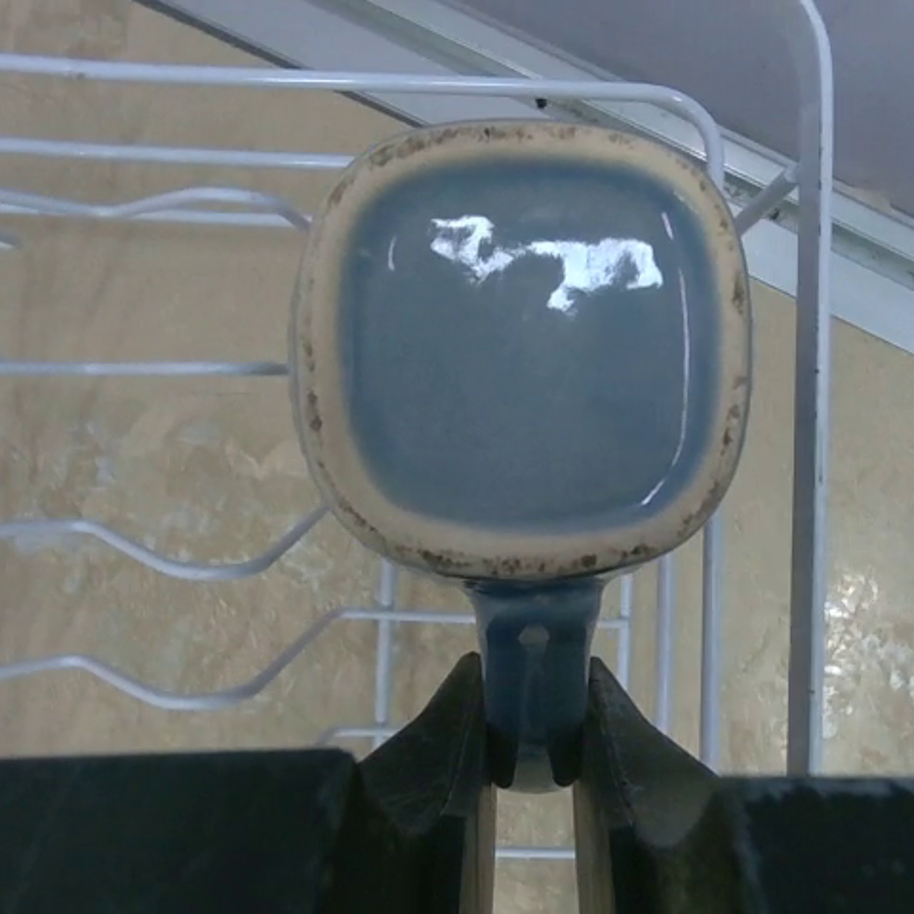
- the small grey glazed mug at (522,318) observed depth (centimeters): 7.8
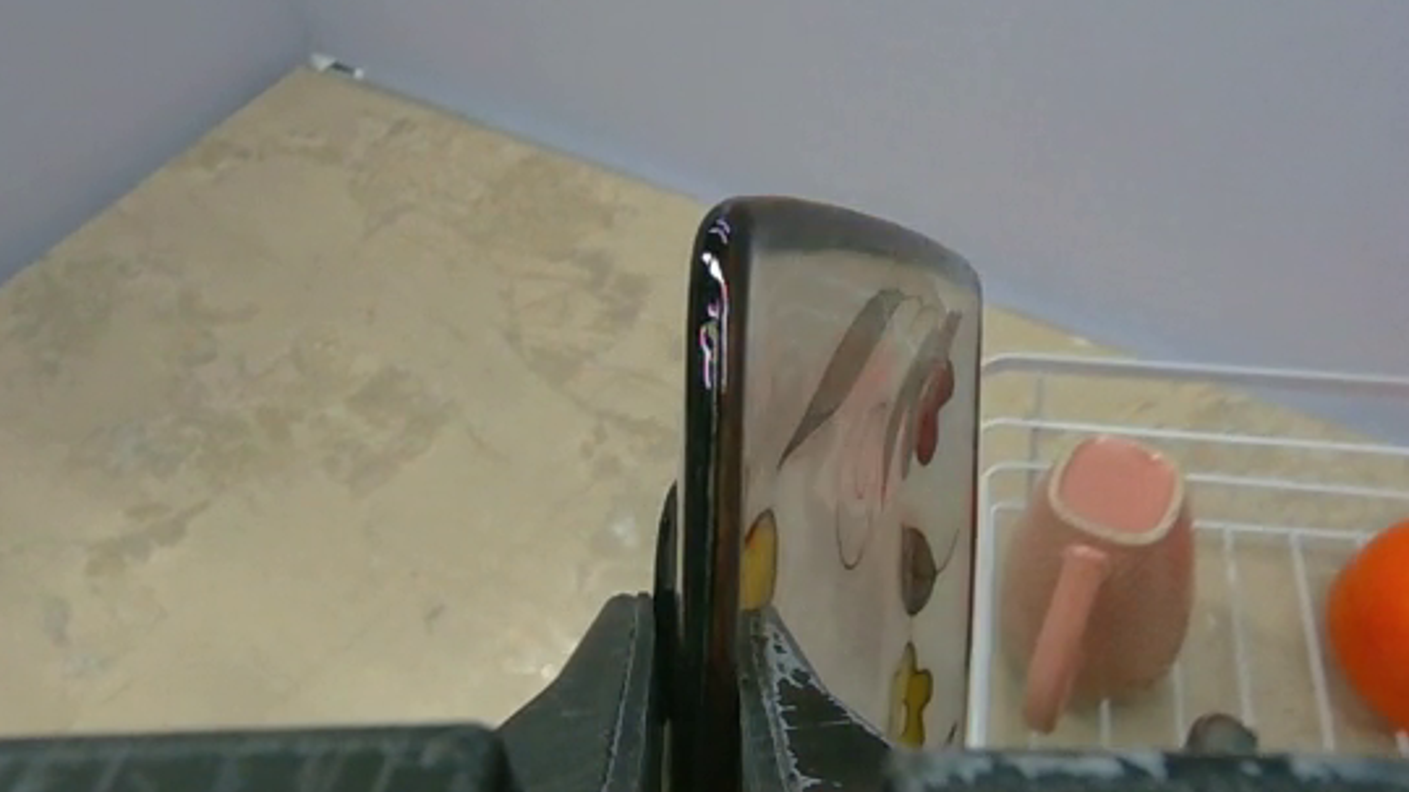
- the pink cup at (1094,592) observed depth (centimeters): 43.5
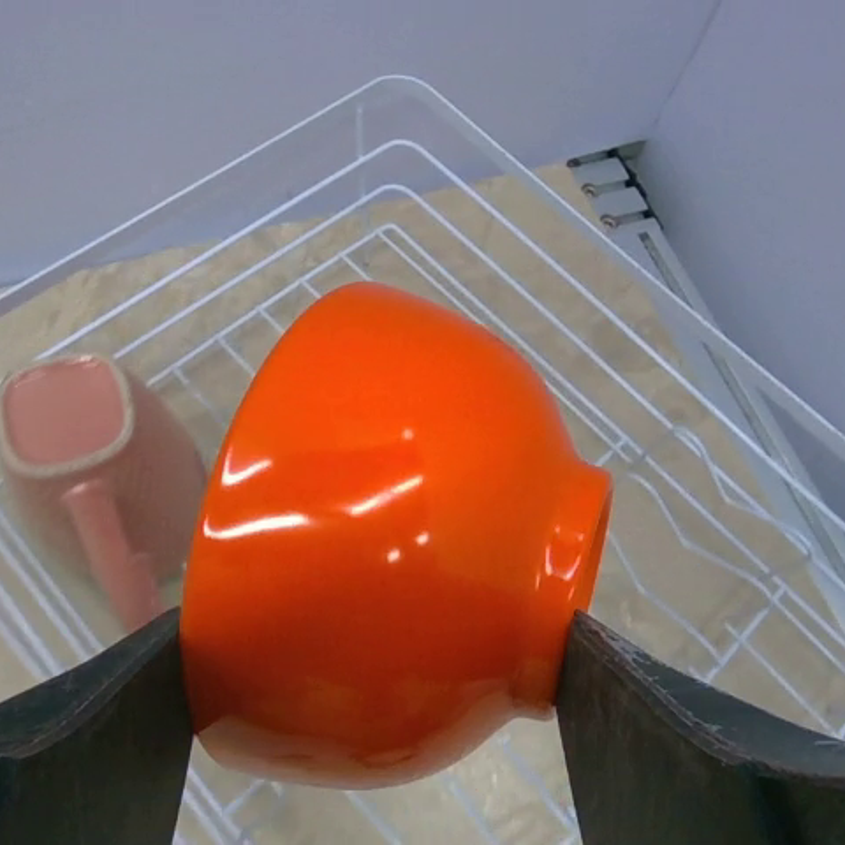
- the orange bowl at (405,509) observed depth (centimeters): 11.8
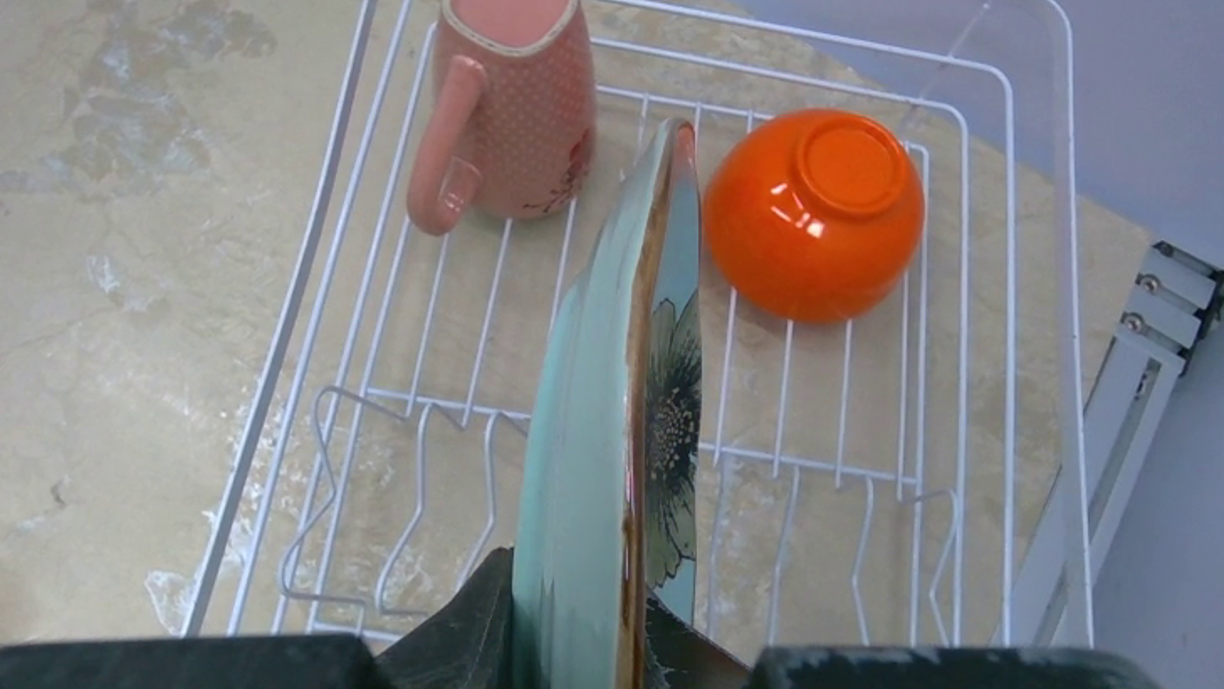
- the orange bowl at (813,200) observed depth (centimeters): 32.7
